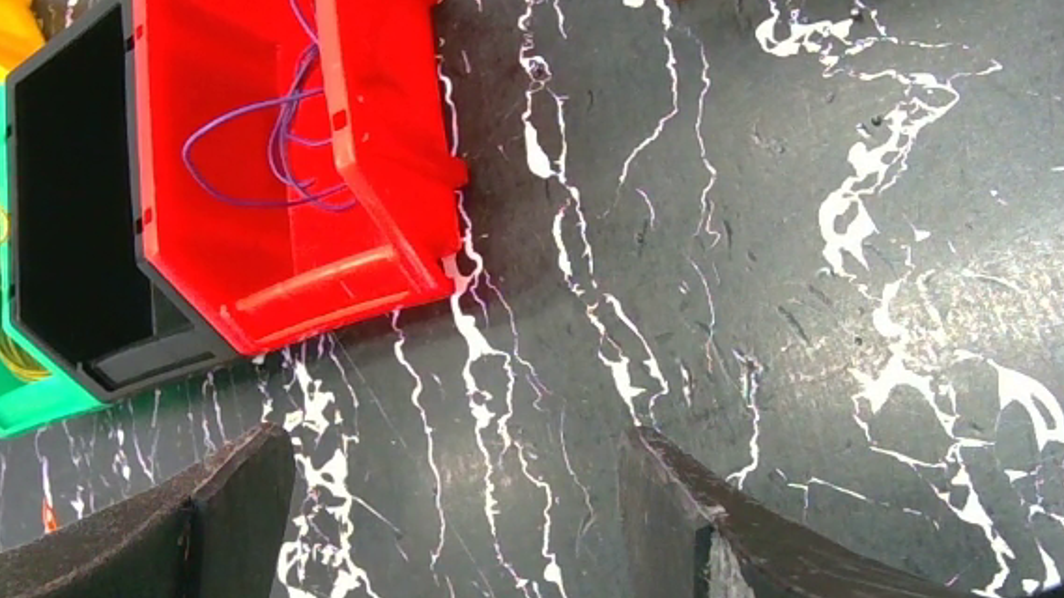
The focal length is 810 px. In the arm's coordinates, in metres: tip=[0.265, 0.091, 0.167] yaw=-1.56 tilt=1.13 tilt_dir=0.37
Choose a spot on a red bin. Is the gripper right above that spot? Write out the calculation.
Red bin: pixel (339, 219)
Going straight down, the gripper lands at: (738, 447)
Error right in the image ~ -0.185 m
Error up in the image ~ 0.112 m
Image right, in the arm's axes = (cos(yaw), sin(yaw)) = (cos(-1.56), sin(-1.56)) = (0.011, -1.000)
Image up, in the arm's axes = (-sin(yaw), cos(yaw)) = (1.000, 0.011)
Move = error right * image right + error up * image up = -0.185 * (0.011, -1.000) + 0.112 * (1.000, 0.011) = (0.110, 0.186) m
Goal = tip + move = (0.265, 0.091) + (0.110, 0.186) = (0.375, 0.277) m
Distance to move = sqrt(0.110**2 + 0.186**2) = 0.216 m
Lined up (within 0.02 m)? 0.216 >= 0.02, so no
